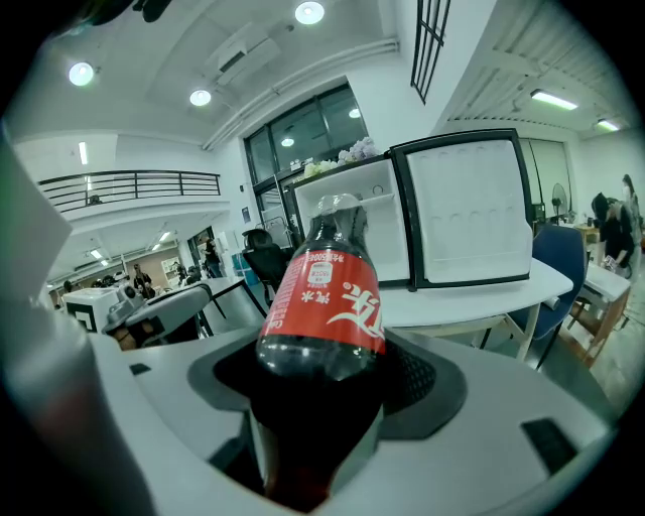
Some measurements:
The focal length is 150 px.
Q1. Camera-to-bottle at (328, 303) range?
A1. 0.07 meters.

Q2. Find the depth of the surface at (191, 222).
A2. 3.94 meters.

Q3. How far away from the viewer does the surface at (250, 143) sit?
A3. 3.81 meters.

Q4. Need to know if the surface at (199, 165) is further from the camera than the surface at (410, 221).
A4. Yes.

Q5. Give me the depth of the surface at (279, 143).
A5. 3.60 meters.

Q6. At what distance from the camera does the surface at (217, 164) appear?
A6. 3.93 meters.

